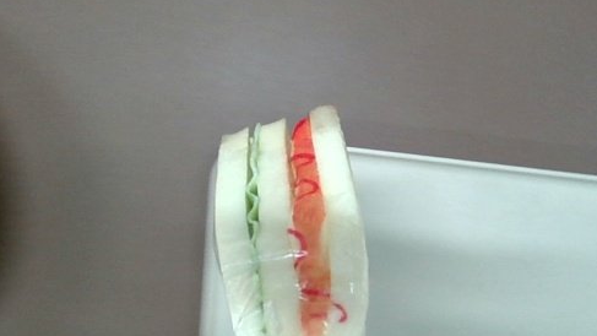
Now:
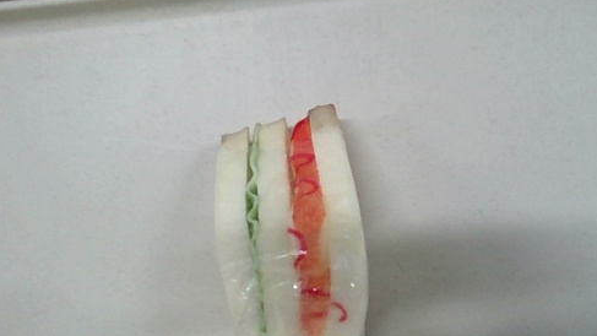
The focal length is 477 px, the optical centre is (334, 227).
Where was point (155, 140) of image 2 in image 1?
[399, 235]
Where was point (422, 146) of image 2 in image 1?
[550, 273]
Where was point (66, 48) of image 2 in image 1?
[364, 172]
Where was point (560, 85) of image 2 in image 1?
out of view
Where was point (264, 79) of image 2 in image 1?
[472, 215]
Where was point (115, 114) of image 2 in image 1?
[381, 216]
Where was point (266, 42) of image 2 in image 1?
[479, 195]
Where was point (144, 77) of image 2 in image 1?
[403, 199]
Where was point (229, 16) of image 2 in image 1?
[462, 176]
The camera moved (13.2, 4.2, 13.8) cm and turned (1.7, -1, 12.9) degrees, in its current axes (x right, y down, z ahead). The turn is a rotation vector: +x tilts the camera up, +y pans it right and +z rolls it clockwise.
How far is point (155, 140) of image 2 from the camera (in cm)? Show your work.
In image 1: (399, 235)
Lens distortion: small
Corrected for the turn = (399, 235) rotated by (-1.7, 1, -12.9) degrees = (409, 233)
Disparity in x = 409 - 155 = 254 px
Pixels from centre = 409 - 334 = 75 px
Depth = (focal length * move right - pixels from centre * move ahead) / disparity = (477 * 13.2 - 75 * 13.8) / 254 = (6296.4 - 1035) / 254 = 5261.4 / 254 = 20.7 cm
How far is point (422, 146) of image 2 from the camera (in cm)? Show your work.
In image 1: (550, 273)
Lens distortion: small
Corrected for the turn = (550, 273) rotated by (-1.7, 1, -12.9) degrees = (567, 237)
Disparity in x = 567 - 422 = 145 px
Pixels from centre = 567 - 334 = 233 px
Depth = (focal length * move right - pixels from centre * move ahead) / disparity = (477 * 13.2 - 233 * 13.8) / 145 = (6296.4 - 3215.4) / 145 = 3081 / 145 = 21.2 cm
